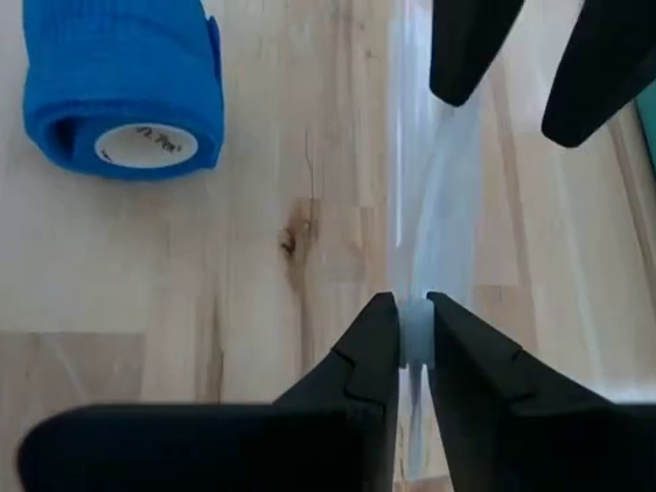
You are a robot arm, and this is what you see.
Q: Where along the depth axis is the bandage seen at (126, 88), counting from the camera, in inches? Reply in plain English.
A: The z-distance from the camera to the bandage seen at (126, 88) is 4.8 inches.
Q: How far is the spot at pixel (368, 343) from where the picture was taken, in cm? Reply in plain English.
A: The distance from the camera to the spot at pixel (368, 343) is 7.7 centimetres.
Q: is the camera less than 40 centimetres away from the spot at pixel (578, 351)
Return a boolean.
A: True
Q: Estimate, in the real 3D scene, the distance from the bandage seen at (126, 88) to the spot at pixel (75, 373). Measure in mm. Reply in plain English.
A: The straight-line distance between the bandage seen at (126, 88) and the spot at pixel (75, 373) is 86 millimetres.
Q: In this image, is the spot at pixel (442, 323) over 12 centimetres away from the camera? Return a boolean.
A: False
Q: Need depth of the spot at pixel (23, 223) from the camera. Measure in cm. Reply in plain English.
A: The spot at pixel (23, 223) is at a depth of 14.8 centimetres.
